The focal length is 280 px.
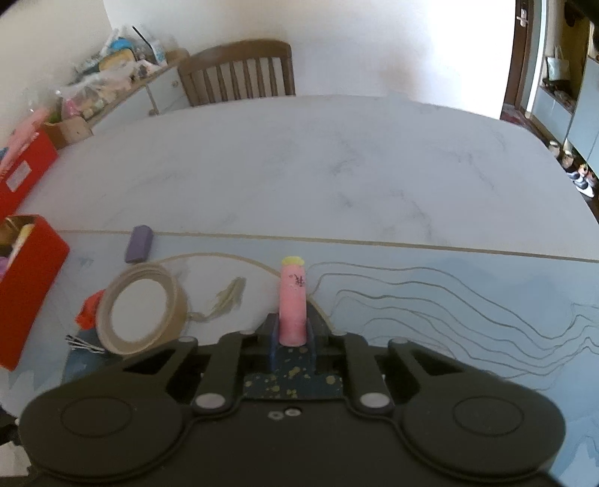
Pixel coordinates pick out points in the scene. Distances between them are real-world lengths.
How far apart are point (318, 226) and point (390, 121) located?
8.07 inches

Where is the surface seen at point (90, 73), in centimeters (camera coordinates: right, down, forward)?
(-69.5, -62.2, 59.2)

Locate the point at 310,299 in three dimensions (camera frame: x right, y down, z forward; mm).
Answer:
(11, 29, 190)

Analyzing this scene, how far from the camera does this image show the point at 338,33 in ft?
2.425

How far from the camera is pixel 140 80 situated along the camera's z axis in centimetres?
69.4

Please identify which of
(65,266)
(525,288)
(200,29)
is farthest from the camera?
(200,29)

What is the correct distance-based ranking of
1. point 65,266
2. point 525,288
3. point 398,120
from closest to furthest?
point 525,288 < point 65,266 < point 398,120

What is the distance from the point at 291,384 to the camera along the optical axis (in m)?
0.157

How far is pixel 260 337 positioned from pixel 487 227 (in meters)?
0.218

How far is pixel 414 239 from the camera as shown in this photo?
0.207m

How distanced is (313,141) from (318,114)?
0.239 feet

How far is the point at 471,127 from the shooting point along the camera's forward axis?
0.987ft

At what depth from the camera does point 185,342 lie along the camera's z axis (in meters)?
0.086

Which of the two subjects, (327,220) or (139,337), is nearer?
(139,337)

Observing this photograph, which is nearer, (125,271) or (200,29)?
(125,271)

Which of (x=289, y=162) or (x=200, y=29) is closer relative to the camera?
(x=289, y=162)

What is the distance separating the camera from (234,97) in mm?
963

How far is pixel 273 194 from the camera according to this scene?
0.260 meters

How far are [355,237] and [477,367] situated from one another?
0.441 ft

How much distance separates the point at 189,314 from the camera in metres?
0.194

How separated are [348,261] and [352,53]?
961 mm

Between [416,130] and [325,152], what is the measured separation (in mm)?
128

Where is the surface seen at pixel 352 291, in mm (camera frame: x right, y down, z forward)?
(40, 24, 189)
